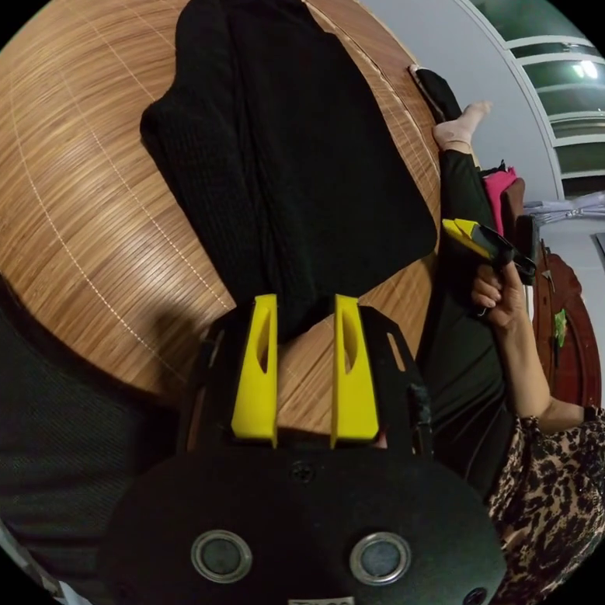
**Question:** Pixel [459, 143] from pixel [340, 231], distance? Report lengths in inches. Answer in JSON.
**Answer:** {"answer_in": 27.2}

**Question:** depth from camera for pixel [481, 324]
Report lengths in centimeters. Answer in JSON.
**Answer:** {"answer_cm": 38.4}

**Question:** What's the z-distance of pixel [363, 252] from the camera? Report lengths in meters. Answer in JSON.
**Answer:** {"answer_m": 0.292}

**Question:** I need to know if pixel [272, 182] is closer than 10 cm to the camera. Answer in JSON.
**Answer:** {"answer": false}

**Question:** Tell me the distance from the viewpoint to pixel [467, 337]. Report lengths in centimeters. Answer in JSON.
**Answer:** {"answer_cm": 38.4}

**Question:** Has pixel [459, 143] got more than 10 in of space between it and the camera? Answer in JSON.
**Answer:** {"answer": true}

